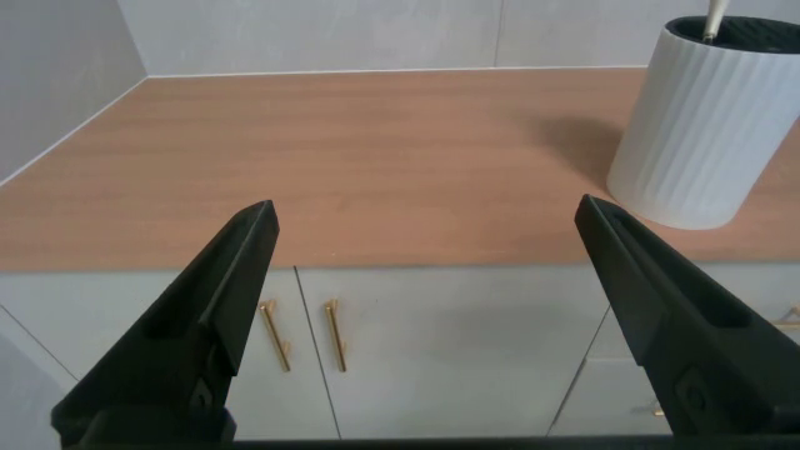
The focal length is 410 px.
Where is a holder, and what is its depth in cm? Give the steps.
Pixel: (706, 119)
Edges: (640, 91), (780, 143)
Span in pixels = sqrt((780 - 640)^2 + (143 - 91)^2) = 149 px
Actual span ≈ 14.1 cm
Distance = focal length * actual span / span in pixels = 410 * 14.1 / 149 = 38.8 cm
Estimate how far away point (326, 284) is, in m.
0.464
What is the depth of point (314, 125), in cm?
67.4
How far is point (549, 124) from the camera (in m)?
0.671
